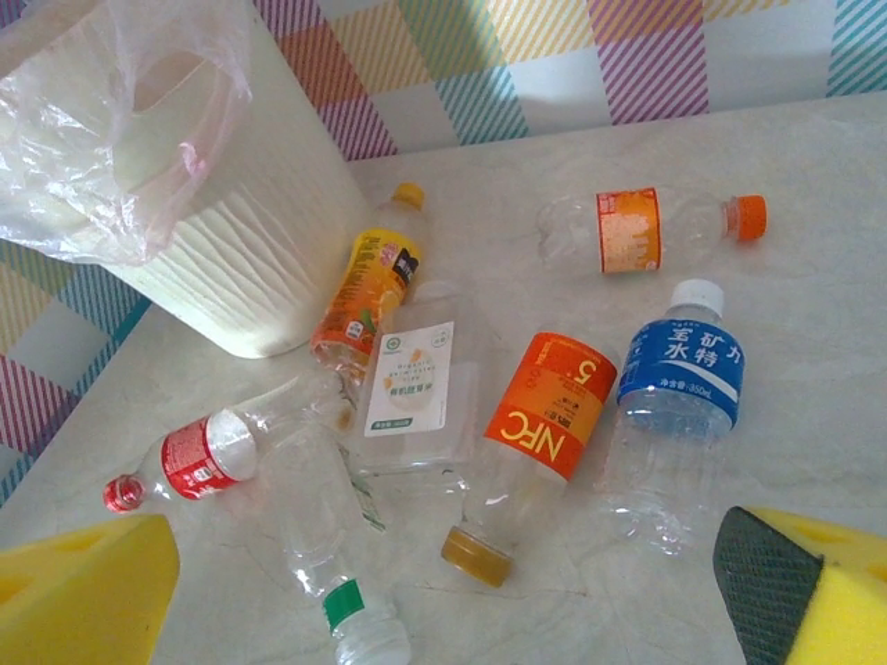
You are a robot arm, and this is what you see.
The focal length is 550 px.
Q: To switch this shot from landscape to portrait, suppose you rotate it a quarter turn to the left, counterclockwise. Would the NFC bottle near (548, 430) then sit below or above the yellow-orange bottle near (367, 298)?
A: Above
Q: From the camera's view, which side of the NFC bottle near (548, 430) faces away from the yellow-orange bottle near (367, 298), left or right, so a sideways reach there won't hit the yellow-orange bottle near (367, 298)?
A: Right
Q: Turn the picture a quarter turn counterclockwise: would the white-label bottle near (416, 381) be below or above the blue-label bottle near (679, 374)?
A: Below
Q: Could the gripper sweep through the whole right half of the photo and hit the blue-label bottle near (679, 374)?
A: Yes
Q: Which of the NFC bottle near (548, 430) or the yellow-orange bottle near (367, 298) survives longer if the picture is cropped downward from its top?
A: The NFC bottle
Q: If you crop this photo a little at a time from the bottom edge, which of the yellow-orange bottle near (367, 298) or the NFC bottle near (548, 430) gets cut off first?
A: The NFC bottle
